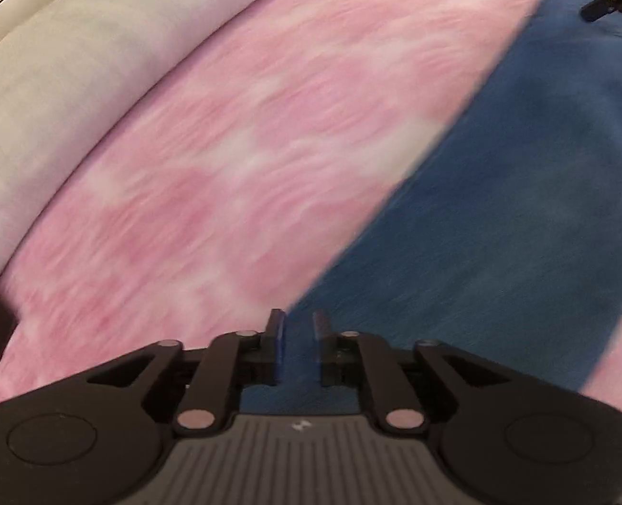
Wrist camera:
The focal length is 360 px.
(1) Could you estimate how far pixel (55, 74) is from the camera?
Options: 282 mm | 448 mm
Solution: 282 mm
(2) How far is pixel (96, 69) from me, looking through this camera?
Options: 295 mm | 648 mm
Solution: 295 mm
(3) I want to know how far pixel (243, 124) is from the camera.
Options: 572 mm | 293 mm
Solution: 293 mm
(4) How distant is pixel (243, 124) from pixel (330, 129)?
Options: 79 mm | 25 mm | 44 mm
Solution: 79 mm
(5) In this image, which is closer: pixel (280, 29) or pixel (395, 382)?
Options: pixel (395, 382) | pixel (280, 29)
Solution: pixel (395, 382)
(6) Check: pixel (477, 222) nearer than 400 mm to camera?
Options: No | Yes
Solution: Yes
